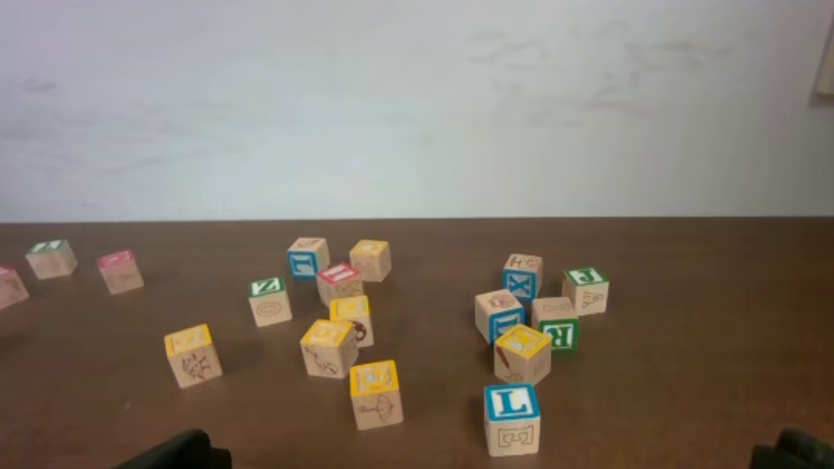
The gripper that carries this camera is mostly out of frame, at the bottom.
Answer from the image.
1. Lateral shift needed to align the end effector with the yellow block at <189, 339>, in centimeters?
left: 20.9
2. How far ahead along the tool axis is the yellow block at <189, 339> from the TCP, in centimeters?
25.3
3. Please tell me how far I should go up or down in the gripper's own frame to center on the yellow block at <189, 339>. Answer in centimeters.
down: 13.0
